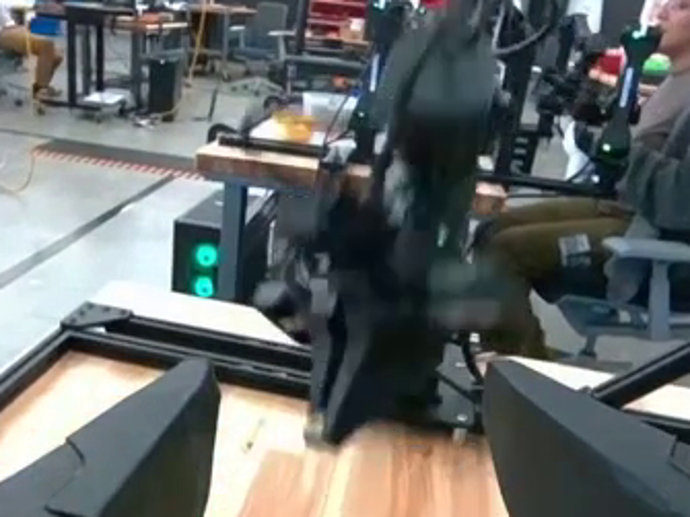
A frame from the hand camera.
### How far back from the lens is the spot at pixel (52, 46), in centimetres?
558.8 cm.

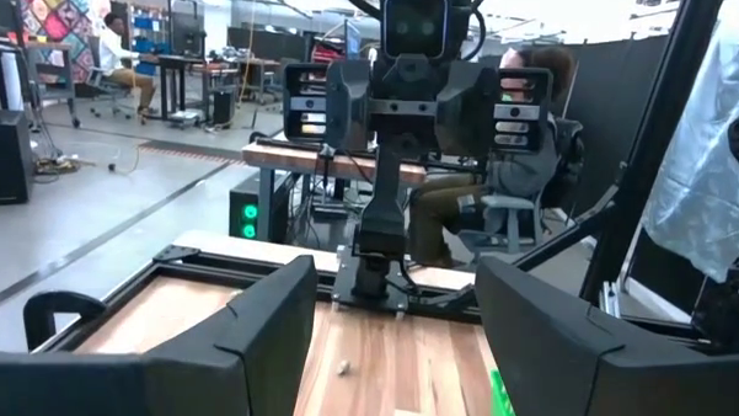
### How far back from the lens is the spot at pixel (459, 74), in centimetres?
25.6 cm.

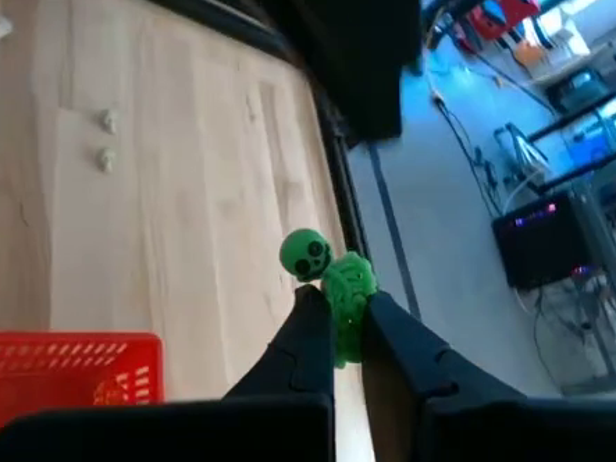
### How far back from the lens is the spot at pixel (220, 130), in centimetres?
49.1 cm.

